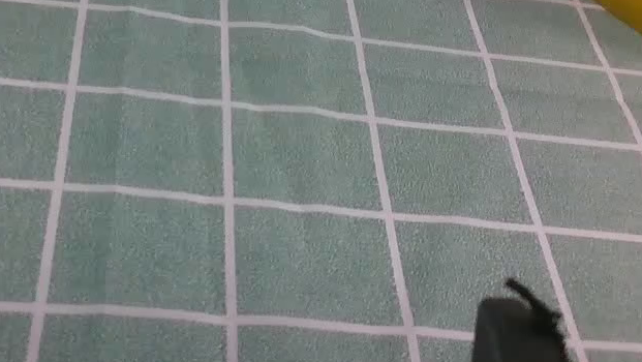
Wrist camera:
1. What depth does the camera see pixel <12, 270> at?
22.6 cm
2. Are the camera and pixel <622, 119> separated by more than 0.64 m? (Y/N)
N
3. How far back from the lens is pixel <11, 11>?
28.7 cm
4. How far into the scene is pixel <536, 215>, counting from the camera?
28.6 cm
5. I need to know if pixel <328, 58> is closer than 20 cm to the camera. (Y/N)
N
